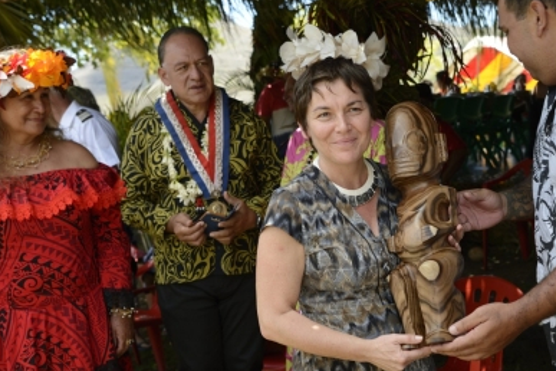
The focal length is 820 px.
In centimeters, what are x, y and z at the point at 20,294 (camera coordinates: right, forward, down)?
(-99, 319, 42)

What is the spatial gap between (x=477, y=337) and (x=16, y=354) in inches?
78.3

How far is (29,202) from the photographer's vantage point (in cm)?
315

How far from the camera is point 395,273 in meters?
2.03

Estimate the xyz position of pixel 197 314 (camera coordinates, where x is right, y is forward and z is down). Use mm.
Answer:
(-355, 3635, 570)

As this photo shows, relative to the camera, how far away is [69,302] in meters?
3.26

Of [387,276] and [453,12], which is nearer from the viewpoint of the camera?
[387,276]

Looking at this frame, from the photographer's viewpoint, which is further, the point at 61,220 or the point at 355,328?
the point at 61,220

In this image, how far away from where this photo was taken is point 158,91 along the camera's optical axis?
511 inches

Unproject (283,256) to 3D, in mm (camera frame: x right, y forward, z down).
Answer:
(15, 2054, 179)

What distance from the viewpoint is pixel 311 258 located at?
6.86ft

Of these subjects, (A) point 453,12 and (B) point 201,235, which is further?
(A) point 453,12

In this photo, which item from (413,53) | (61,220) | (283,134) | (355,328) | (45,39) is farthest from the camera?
(45,39)

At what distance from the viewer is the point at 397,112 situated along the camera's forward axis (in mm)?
2115

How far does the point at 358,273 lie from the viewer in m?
2.10

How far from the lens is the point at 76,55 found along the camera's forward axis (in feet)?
57.4

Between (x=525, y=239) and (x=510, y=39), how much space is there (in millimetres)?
5232

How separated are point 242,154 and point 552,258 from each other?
1856 mm

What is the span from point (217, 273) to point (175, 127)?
682 millimetres

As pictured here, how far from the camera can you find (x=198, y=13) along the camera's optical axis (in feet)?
24.6

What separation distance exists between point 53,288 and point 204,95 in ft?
3.54

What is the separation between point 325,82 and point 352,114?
112 mm

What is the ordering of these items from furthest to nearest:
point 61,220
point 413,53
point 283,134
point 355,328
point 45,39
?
point 45,39 > point 283,134 > point 413,53 > point 61,220 > point 355,328
